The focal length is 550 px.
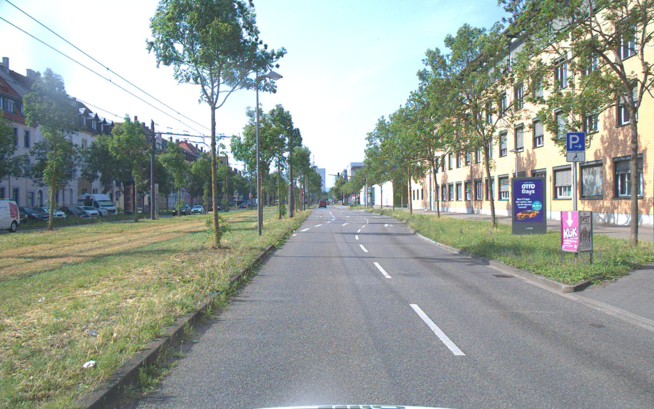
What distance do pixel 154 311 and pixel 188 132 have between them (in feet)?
140

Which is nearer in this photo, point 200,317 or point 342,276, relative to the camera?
point 200,317

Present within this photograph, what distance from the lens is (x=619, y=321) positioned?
761cm

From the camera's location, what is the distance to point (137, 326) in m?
6.00

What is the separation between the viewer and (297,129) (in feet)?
137

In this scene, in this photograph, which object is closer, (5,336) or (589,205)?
(5,336)

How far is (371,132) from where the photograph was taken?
53.9 meters

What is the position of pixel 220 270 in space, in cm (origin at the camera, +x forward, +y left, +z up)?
(1107, 225, -133)

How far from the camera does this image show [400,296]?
932cm

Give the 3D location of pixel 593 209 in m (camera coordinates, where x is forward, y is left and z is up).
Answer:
(31.05, -14.77, -0.42)

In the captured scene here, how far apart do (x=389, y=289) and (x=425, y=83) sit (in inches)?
834

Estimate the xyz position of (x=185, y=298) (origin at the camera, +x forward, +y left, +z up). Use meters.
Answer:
(7.73, 2.06, -1.31)

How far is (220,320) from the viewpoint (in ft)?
23.5

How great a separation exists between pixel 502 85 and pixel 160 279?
21.1 meters

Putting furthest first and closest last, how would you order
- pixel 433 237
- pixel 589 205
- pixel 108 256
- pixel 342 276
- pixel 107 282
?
1. pixel 589 205
2. pixel 433 237
3. pixel 108 256
4. pixel 342 276
5. pixel 107 282

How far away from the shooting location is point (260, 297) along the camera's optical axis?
356 inches

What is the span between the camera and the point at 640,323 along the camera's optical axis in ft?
24.4

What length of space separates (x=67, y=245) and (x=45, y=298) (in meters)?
13.6

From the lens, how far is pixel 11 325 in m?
6.50

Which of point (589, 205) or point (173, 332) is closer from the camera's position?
point (173, 332)

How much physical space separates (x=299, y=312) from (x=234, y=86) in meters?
11.3

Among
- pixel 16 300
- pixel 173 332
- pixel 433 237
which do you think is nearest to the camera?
pixel 173 332

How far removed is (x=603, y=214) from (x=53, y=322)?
29.6 metres
